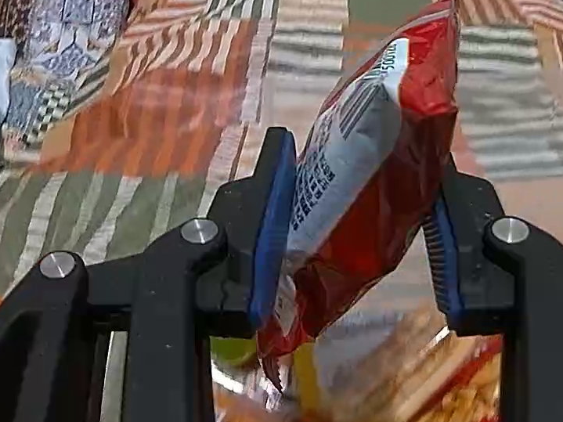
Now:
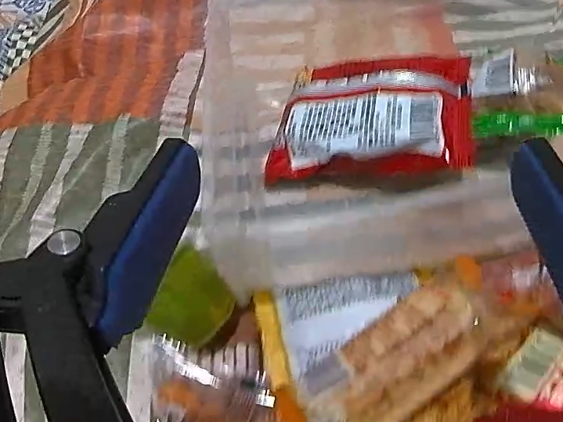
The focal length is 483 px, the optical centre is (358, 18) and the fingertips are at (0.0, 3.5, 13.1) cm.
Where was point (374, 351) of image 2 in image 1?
[384, 356]
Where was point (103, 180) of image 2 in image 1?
[152, 224]
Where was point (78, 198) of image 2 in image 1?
[129, 236]
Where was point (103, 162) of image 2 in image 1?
[154, 209]
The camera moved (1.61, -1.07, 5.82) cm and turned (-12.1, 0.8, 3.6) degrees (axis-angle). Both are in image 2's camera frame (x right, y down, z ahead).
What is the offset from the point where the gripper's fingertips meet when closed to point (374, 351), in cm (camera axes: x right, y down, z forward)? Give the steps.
Match in image 1: (384, 356)
Lens distortion: too large to triangulate
Depth ≈ 14.8 cm
Right of the camera ≈ 0.6 cm
Down from the camera ≈ 12.3 cm
Offset = (right, down, depth) − fingertips = (0.6, 12.3, 14.8) − (0.0, 3.5, 13.1) = (0.6, 8.8, 1.7) cm
Between the fingers? no
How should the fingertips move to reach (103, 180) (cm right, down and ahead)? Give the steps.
Match in image 1: (152, 224)
Lens distortion: too large to triangulate
Depth ≈ 24.9 cm
Right of the camera ≈ -15.3 cm
Down from the camera ≈ 9.7 cm
Offset = (right, down, depth) − fingertips = (-15.3, 9.7, 24.9) − (0.0, 3.5, 13.1) = (-15.3, 6.2, 11.8) cm
Between the fingers? no
